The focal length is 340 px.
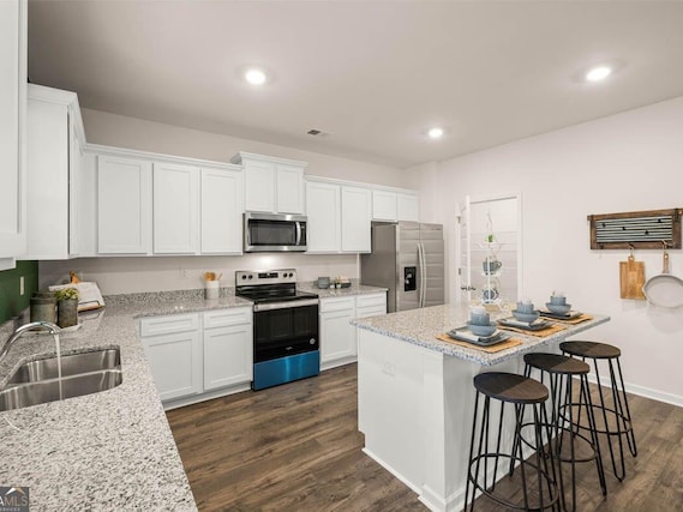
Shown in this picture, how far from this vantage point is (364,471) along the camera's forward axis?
215cm

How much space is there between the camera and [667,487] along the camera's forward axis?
6.64 feet

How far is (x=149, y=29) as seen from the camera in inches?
81.1

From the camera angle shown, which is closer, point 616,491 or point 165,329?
point 616,491

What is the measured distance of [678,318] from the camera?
3.11 meters

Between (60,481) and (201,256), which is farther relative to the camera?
(201,256)

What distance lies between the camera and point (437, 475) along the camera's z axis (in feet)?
6.07

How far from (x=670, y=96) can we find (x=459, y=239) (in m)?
2.50

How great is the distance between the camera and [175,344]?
117 inches

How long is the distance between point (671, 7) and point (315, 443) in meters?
3.49

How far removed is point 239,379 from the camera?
10.8ft

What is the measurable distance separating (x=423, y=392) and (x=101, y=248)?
113 inches

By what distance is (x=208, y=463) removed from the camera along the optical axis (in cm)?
226

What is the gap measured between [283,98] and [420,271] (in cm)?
274

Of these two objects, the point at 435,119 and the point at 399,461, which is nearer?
the point at 399,461

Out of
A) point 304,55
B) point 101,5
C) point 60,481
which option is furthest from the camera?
point 304,55

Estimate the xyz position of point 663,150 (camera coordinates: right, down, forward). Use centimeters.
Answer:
(296, -97, 317)

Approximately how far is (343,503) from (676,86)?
13.4ft

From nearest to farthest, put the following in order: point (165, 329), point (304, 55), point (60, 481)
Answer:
point (60, 481), point (304, 55), point (165, 329)

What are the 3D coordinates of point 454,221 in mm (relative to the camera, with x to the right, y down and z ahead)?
(1625, -502, 4935)

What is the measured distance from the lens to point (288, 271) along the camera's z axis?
4125 millimetres

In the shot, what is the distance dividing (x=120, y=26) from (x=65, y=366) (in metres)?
1.97

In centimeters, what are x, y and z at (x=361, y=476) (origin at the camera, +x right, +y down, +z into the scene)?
(13, 137, 211)
